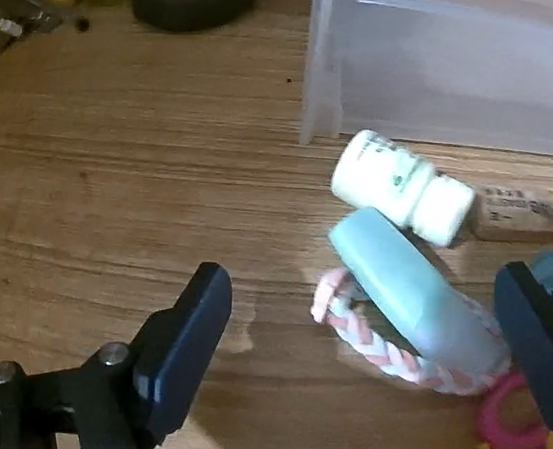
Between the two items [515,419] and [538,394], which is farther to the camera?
[515,419]

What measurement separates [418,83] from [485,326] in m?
0.10

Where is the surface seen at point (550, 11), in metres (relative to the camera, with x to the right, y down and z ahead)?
(0.211, -0.165, 0.249)

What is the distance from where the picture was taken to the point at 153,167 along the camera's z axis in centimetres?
18.2

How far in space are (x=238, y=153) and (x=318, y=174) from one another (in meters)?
0.04

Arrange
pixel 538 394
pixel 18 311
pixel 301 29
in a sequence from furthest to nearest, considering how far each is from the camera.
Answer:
pixel 301 29 → pixel 18 311 → pixel 538 394

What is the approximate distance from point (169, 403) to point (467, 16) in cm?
14.9

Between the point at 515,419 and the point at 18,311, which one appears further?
the point at 18,311

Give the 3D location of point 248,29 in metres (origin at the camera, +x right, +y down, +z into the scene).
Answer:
(-0.021, -0.120, 0.245)

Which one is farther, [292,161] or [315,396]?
[292,161]

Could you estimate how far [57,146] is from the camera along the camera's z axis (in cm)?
18.8

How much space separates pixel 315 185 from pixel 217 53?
0.353ft

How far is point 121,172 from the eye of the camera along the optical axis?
0.591ft

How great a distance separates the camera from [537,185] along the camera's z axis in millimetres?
178

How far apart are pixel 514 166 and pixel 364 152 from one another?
93mm

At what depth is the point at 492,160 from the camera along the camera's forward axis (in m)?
0.19

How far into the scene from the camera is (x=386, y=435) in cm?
12.2

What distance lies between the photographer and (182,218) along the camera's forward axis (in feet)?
0.55

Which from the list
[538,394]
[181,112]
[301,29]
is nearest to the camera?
[538,394]

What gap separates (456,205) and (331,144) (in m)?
0.07

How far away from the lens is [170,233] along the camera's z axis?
6.45 inches

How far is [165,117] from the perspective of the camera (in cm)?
19.9

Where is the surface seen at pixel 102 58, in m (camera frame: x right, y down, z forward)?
(-0.109, -0.093, 0.226)
